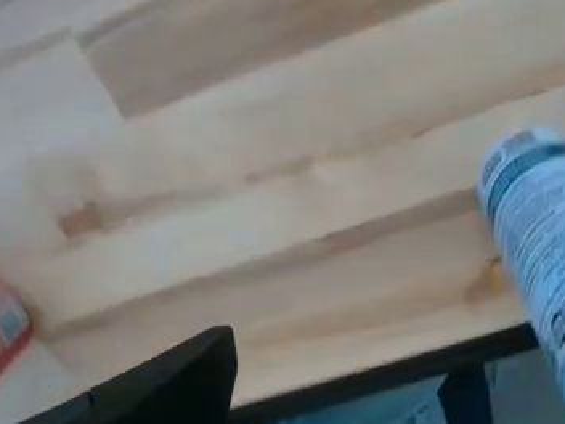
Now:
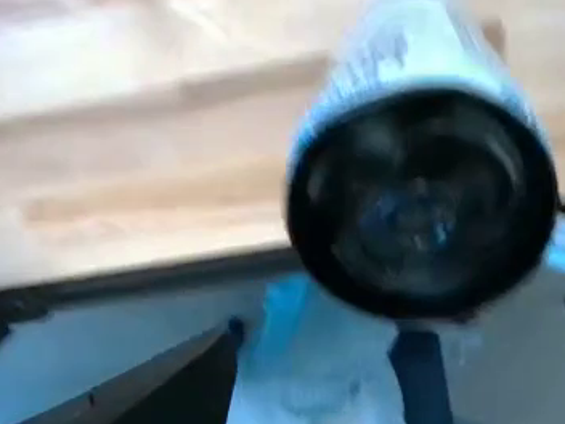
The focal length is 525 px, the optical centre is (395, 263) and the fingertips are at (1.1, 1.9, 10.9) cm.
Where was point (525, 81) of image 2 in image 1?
out of view
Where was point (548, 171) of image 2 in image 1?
out of view
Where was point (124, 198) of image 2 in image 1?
[272, 335]
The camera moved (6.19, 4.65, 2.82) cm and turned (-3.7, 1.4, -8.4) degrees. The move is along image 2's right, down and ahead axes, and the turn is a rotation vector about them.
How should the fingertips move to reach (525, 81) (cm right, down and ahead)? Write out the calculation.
Match in image 1: out of view, so can't triangulate
Estimated depth ≈ 24.4 cm
Right of the camera ≈ 6.1 cm
Down from the camera ≈ -8.6 cm
Offset = (right, down, depth) − fingertips = (6.1, -8.6, 24.4) − (1.1, 1.9, 10.9) = (5.0, -10.5, 13.5) cm
If I closed now, would that point be between the fingertips? no
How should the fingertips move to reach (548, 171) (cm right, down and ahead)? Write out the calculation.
Match in image 1: out of view, so can't triangulate
Estimated depth ≈ 10.1 cm
Right of the camera = (x − centre x) × depth ÷ focal length = (548 − 395) × 10.1 ÷ 525 = 2.9 cm
Down from the camera = (y − centre y) × depth ÷ focal length = (171 − 263) × 10.1 ÷ 525 = -1.8 cm
Offset = (right, down, depth) − fingertips = (2.9, -1.8, 10.1) − (1.1, 1.9, 10.9) = (1.8, -3.7, -0.8) cm
If I closed now, would that point be between the fingertips? no
